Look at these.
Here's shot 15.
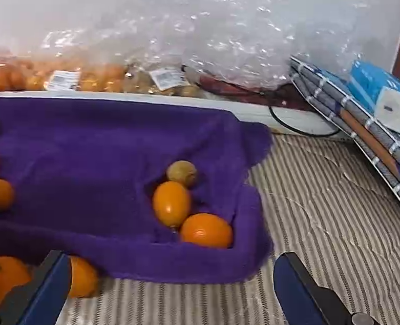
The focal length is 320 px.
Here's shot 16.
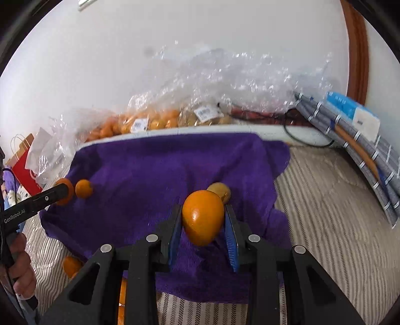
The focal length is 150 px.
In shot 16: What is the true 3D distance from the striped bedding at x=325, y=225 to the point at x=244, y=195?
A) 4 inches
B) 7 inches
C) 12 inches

A

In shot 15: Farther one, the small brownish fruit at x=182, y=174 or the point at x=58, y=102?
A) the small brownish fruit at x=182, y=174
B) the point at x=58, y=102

B

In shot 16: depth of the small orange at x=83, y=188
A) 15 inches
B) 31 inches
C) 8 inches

C

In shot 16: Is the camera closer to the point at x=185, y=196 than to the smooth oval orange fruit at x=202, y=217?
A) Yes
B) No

B

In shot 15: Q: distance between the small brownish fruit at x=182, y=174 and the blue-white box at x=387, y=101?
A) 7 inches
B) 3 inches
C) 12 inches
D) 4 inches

C

